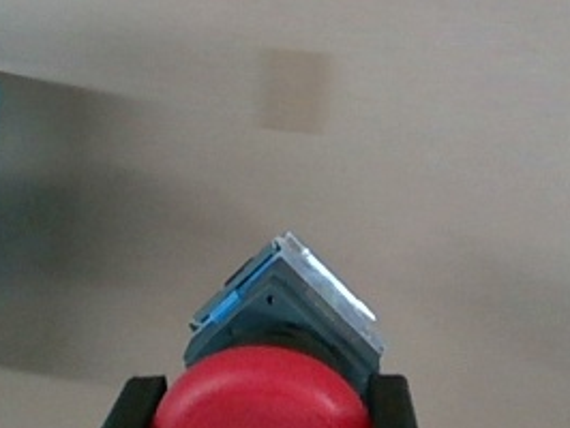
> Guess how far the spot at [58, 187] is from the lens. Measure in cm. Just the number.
31.3
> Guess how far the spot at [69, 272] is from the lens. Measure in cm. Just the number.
32.0
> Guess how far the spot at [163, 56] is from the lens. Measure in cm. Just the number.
30.0
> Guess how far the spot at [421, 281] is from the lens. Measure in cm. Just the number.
31.0
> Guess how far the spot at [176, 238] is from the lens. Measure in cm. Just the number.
31.4
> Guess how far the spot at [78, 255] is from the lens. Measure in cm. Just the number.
31.8
